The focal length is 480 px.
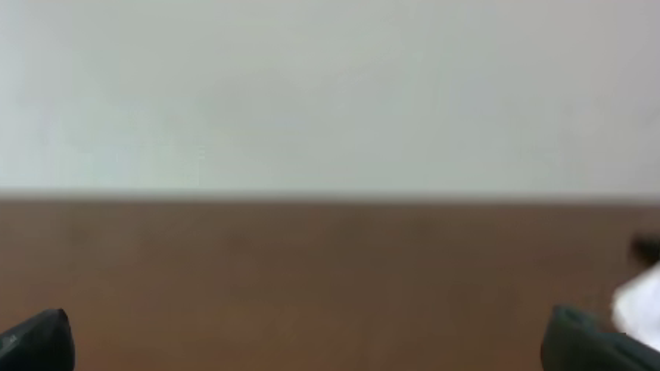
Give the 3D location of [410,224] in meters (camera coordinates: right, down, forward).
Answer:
(0.102, 0.050, 0.623)

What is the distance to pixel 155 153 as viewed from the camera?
63.0 centimetres

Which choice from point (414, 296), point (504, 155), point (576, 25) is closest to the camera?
point (414, 296)

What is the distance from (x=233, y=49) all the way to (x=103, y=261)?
0.294 m

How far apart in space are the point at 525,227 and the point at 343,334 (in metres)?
0.304

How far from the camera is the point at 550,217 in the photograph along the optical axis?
2.097ft

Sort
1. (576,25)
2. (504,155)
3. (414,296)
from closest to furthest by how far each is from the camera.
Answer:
1. (414,296)
2. (576,25)
3. (504,155)

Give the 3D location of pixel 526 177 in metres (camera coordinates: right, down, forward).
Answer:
(0.254, -0.011, 0.632)

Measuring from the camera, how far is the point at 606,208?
0.661 metres

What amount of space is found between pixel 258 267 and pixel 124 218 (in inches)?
9.00

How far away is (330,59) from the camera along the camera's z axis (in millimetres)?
576

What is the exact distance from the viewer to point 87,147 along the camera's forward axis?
629 millimetres

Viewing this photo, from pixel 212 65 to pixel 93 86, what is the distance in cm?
16.0

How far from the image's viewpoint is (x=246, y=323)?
450 millimetres

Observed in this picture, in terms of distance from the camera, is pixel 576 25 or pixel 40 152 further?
pixel 40 152

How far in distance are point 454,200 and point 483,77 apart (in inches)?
6.58

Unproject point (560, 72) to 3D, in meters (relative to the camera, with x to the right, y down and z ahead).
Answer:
(0.272, -0.134, 0.576)

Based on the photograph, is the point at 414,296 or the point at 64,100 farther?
the point at 64,100

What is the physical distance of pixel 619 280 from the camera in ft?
1.680

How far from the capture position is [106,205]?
0.674m

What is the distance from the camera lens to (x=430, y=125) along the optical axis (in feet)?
1.995

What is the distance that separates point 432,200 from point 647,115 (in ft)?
0.899
